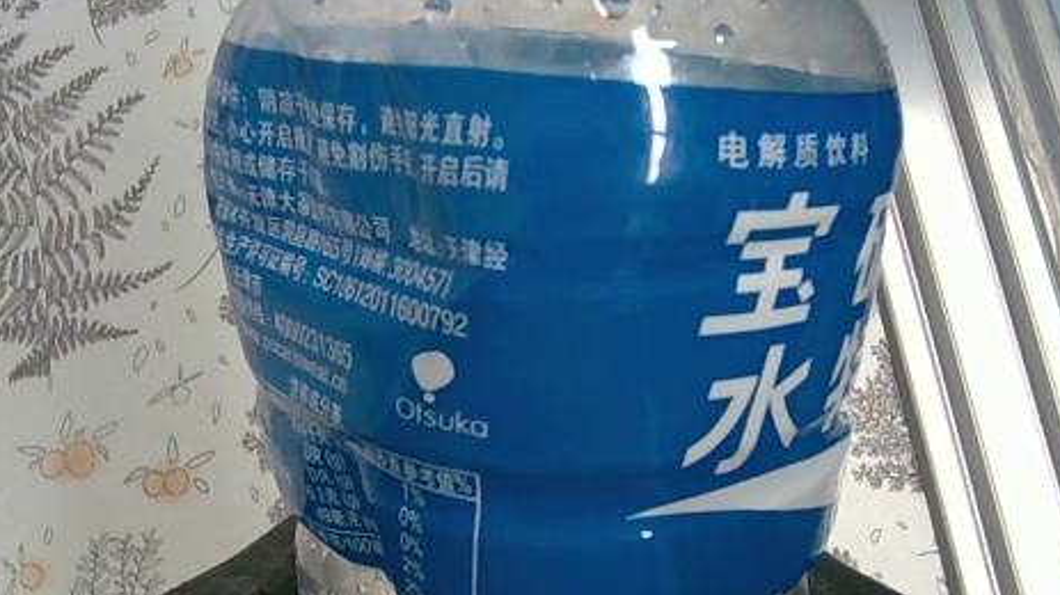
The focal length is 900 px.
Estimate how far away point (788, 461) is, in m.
0.07
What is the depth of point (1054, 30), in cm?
33.8
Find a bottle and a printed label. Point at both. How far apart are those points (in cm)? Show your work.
Bottle: at (552, 131), depth ≈ 5.6 cm
Printed label: at (552, 314), depth ≈ 6.0 cm
Gap in the image plane ≈ 1.1 cm
Depth gap = 6.0 - 5.6 = 0.4 cm
Total distance = √(gap in the image plane² + depth gap²) = √(1.1² + 0.4²) = 1.2 cm
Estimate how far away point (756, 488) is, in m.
0.07
